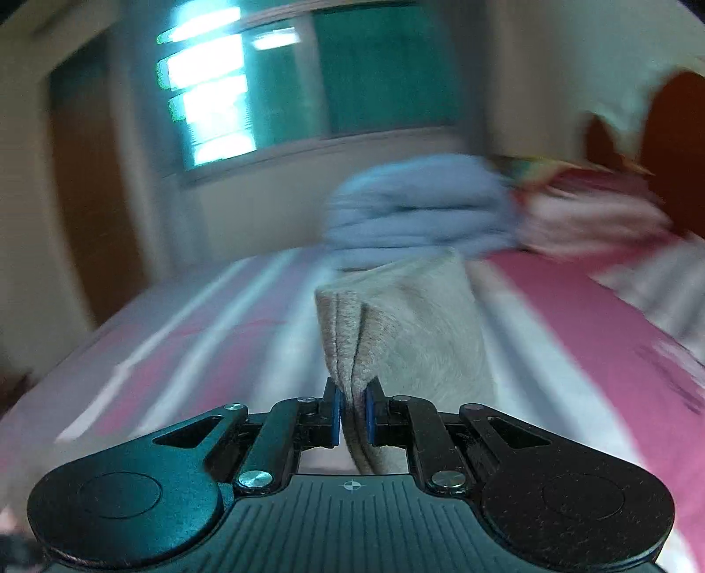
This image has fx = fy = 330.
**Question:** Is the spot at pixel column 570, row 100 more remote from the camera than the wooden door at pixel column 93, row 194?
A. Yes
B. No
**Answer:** B. No

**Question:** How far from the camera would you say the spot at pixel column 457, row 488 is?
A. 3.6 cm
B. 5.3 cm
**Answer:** B. 5.3 cm

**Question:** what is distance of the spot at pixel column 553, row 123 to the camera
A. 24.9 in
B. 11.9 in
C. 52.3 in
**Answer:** C. 52.3 in

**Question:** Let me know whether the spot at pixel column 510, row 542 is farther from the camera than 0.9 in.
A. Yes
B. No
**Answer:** A. Yes

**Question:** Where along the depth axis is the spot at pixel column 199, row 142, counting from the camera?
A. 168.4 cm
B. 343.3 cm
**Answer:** A. 168.4 cm

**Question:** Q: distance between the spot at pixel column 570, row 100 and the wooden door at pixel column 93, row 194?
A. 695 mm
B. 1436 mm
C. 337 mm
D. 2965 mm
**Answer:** D. 2965 mm

